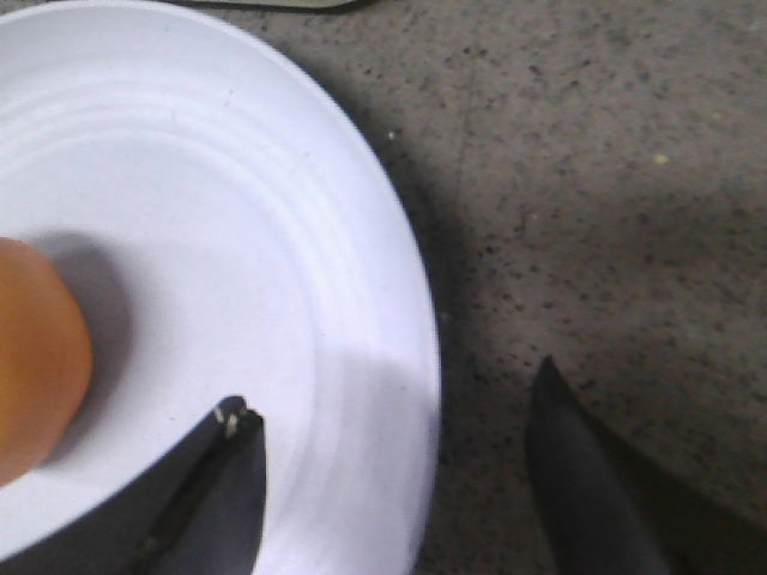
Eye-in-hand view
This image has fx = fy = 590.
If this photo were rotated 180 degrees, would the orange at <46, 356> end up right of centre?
yes

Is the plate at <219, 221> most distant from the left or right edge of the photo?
right

